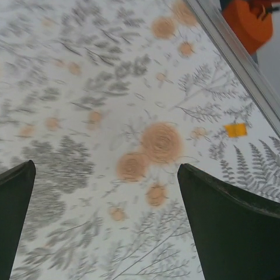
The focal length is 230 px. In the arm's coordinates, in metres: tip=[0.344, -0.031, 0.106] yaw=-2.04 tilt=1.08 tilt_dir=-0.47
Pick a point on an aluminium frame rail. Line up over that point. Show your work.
Aluminium frame rail: at (238, 64)
Where the gripper would land: (106, 176)
Gap right in the image ≈ 0.162 m
Gap up in the image ≈ 0.137 m
Image right, in the arm's axes = (cos(yaw), sin(yaw)) = (cos(-2.04), sin(-2.04)) = (-0.452, -0.892)
Image up, in the arm's axes = (-sin(yaw), cos(yaw)) = (0.892, -0.452)
Move = gap right · image right + gap up · image up = 0.162 · (-0.452, -0.892) + 0.137 · (0.892, -0.452) = (0.049, -0.206) m
Goal = tip + move = (0.344, -0.031) + (0.049, -0.206) = (0.393, -0.237) m
Distance to move = √(0.049² + (-0.206)²) = 0.212 m
Already lined up (within 0.02 m)? 0.212 ≥ 0.02, so no
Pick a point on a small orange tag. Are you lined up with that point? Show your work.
Small orange tag: at (235, 129)
Where the gripper would land: (106, 176)
Gap right in the image ≈ 0.146 m
Gap up in the image ≈ 0.053 m
Image right, in the arm's axes = (cos(yaw), sin(yaw)) = (cos(-2.04), sin(-2.04)) = (-0.452, -0.892)
Image up, in the arm's axes = (-sin(yaw), cos(yaw)) = (0.892, -0.452)
Move = gap right · image right + gap up · image up = 0.146 · (-0.452, -0.892) + 0.053 · (0.892, -0.452) = (-0.019, -0.154) m
Goal = tip + move = (0.344, -0.031) + (-0.019, -0.154) = (0.325, -0.185) m
Distance to move = √((-0.019)² + (-0.154)²) = 0.155 m
Lined up (within 0.02 m)? 0.155 ≥ 0.02, so no
